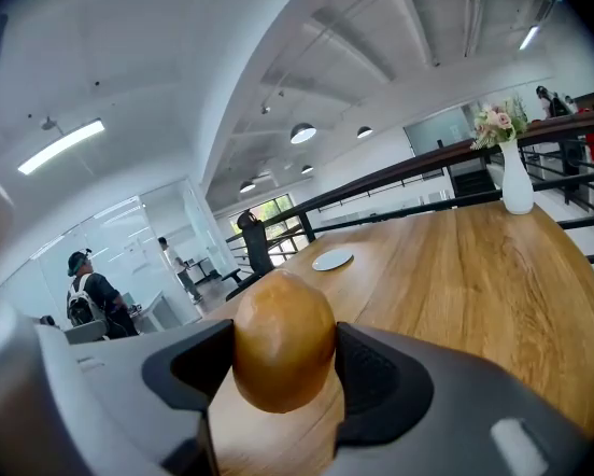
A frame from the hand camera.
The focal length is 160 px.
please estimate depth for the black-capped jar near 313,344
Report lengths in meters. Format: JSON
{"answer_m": null}
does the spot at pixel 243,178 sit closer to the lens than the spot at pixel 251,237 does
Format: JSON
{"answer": false}
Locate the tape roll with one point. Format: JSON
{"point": null}
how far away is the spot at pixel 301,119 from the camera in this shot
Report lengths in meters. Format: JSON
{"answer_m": 4.54}
